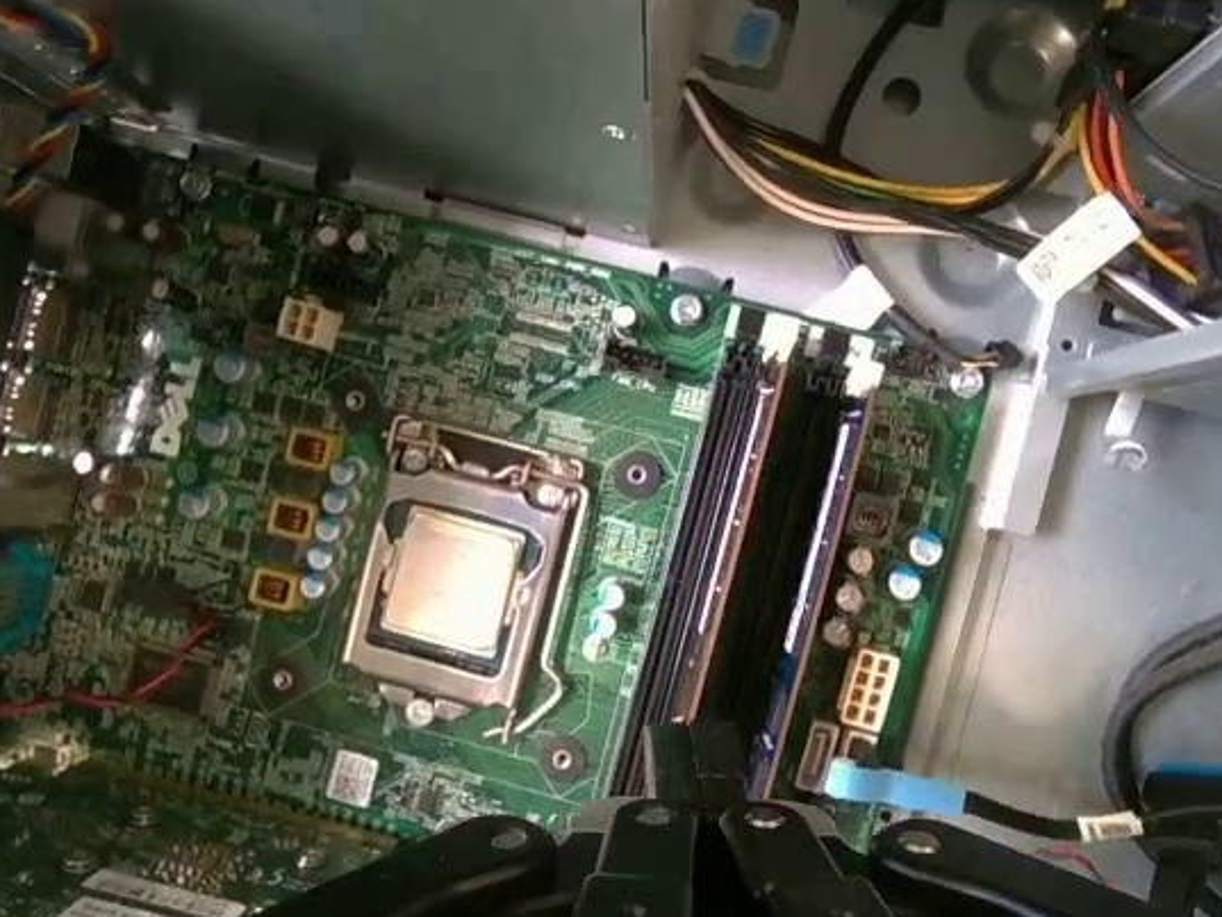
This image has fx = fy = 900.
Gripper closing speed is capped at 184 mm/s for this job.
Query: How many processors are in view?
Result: Just one
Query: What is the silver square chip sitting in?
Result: The silver square chip is in the metal-framed socket on the green board.
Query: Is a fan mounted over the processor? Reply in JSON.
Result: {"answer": false}
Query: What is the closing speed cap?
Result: 184 mm/s
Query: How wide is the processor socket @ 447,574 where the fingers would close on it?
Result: The estimated width of the processor socket @ 447,574 is 2.0 inches.
